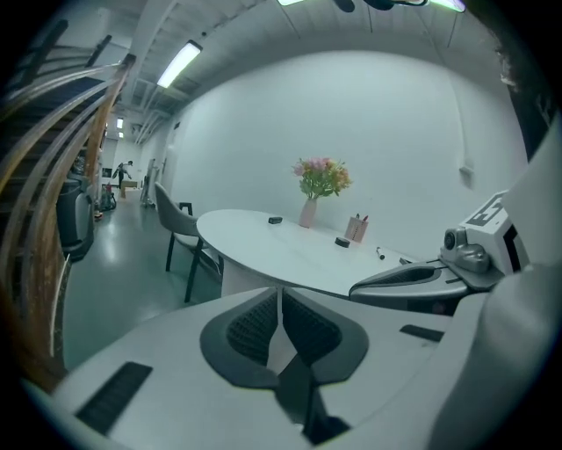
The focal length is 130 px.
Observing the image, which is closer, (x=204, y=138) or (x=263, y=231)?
(x=263, y=231)

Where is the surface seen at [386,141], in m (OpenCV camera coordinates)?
(0.594, -0.452, 0.552)

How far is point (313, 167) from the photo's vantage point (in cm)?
49.6

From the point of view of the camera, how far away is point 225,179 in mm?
1134

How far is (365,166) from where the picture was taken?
62.3 cm

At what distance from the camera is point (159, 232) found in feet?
5.294

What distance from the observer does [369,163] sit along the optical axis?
61.2 centimetres

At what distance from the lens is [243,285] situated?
0.969ft

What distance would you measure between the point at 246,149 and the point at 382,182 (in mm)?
1007

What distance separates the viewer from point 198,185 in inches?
54.06

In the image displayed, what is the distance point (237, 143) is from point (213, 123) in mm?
646

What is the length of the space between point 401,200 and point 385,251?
29.7cm

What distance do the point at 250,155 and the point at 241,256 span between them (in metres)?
0.996

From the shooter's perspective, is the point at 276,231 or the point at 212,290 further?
the point at 212,290

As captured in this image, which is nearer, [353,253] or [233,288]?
[233,288]

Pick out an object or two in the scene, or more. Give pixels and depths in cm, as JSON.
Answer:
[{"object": "table", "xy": [289, 250], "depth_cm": 28.6}, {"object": "chair", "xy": [180, 231], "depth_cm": 69.4}]

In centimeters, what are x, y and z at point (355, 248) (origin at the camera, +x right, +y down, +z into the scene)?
(27.3, 9.5, 44.1)

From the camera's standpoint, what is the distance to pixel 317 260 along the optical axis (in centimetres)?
26.8
